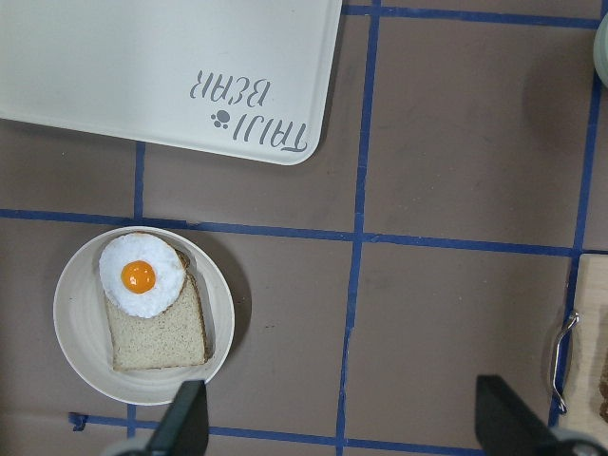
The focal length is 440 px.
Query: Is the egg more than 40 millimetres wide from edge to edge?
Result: yes
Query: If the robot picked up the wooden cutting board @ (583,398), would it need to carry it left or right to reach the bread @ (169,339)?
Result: left
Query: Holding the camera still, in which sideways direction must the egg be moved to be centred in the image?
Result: right
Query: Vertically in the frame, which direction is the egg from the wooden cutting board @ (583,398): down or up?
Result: up
